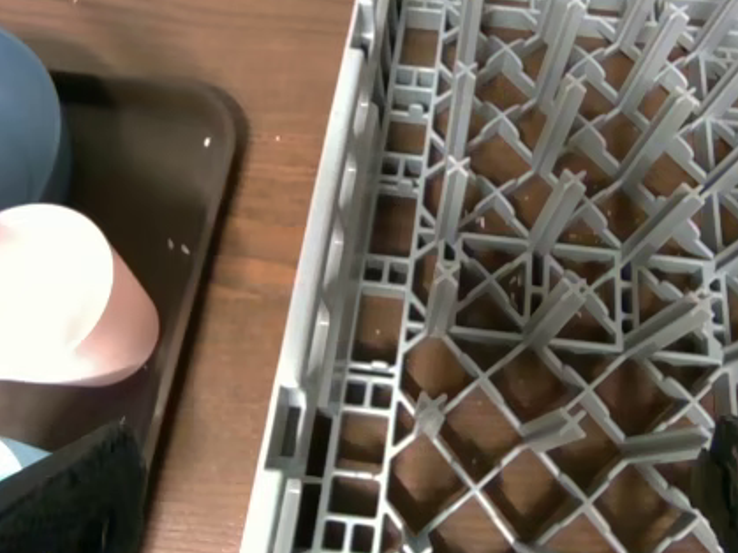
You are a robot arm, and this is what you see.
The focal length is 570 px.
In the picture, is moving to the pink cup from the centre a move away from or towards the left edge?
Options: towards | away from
towards
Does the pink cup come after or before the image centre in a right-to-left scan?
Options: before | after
after
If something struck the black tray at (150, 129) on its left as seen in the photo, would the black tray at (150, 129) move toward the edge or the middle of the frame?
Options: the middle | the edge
the middle
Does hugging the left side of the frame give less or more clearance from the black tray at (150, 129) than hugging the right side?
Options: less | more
less
